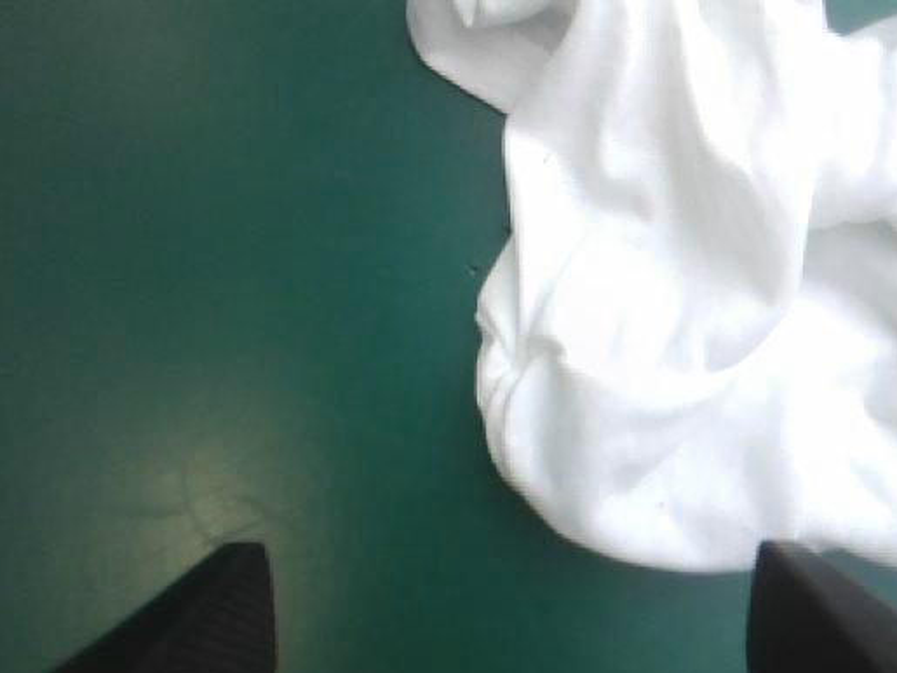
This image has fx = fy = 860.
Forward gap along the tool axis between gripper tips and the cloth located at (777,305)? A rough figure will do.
roughly 9 cm
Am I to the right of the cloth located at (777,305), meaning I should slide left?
no
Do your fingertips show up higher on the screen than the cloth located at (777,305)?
no
